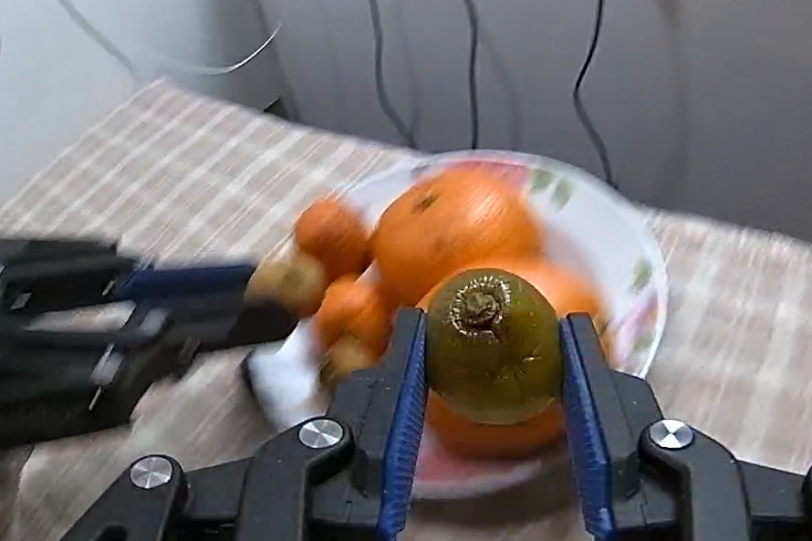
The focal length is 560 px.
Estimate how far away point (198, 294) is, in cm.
18.1
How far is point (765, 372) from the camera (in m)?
0.215
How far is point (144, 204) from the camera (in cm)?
35.8
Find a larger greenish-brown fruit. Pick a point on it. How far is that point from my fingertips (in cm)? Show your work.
Where the fingertips would meet: pixel (492, 341), depth ≈ 12.9 cm
Larger greenish-brown fruit: pixel (494, 360), depth ≈ 10.5 cm
Forward = object depth − fingertip depth = 10.5 − 12.9 = -2.4 cm
Right of the fingertips ≈ 0.0 cm
Down from the fingertips ≈ -0.3 cm
Straight-line distance = √(forward² + right² + down²) = √((-2.4)² + 0.0² + (-0.3)²) = 2.4 cm
